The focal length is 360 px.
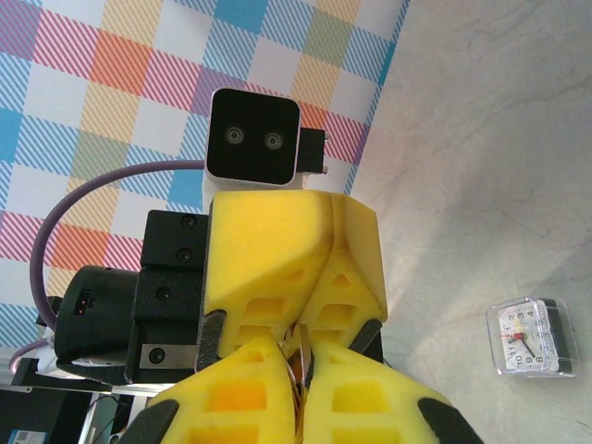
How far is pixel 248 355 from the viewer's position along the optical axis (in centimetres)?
8.1

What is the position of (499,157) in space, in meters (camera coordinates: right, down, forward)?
(0.228, -0.072, 0.397)

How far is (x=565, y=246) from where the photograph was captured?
308 millimetres

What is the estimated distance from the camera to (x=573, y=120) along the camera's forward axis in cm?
32.8

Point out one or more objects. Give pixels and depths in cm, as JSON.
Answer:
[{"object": "key", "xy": [298, 369], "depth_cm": 7.8}]

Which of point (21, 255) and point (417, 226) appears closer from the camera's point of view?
point (417, 226)

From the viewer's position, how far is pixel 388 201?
58.8cm

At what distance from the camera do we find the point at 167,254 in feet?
0.473

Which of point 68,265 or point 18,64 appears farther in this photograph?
point 68,265

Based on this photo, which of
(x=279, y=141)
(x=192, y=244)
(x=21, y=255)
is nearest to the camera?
(x=192, y=244)

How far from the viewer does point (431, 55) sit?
1.864ft

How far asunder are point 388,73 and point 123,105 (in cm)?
49.6

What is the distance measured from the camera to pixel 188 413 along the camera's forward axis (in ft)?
0.198

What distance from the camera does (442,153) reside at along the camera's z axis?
0.488m

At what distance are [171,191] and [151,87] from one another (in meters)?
0.193

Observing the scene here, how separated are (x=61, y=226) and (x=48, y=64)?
0.281 m

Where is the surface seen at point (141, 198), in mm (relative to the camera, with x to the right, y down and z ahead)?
(-285, -47, 690)
